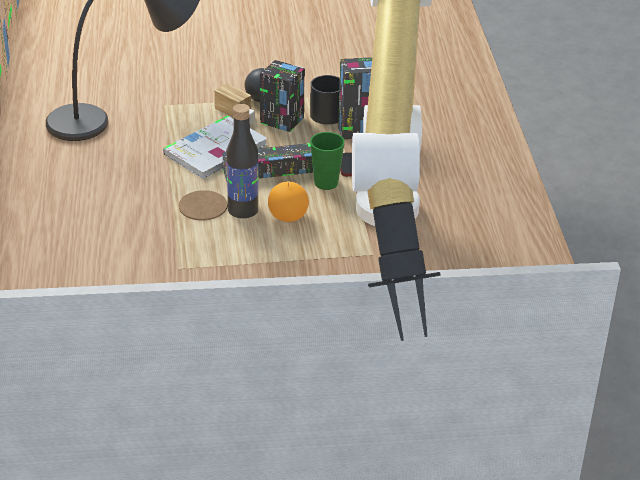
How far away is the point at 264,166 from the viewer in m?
2.714

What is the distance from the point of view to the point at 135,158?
2.780 meters

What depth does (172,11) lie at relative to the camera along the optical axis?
278.5cm

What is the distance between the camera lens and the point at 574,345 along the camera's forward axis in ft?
7.834

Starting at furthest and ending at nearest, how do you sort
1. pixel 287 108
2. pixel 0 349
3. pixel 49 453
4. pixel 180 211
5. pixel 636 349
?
pixel 636 349 → pixel 287 108 → pixel 180 211 → pixel 49 453 → pixel 0 349

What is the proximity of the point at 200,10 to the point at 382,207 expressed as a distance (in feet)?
4.299

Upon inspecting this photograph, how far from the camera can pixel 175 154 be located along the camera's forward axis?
2764 mm

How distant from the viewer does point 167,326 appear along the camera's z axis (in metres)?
2.271

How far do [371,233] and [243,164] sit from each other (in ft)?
0.911

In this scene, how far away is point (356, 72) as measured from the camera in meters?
2.756

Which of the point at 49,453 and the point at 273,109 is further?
the point at 273,109

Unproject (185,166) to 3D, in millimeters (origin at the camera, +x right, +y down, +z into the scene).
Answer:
(-272, -149, 2756)

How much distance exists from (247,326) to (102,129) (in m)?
0.749

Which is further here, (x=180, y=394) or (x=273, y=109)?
(x=273, y=109)

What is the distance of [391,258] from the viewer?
2130mm

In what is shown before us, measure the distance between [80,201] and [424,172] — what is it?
27.15 inches

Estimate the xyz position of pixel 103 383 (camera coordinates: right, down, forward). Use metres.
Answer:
(-0.371, 0.246, 2.335)
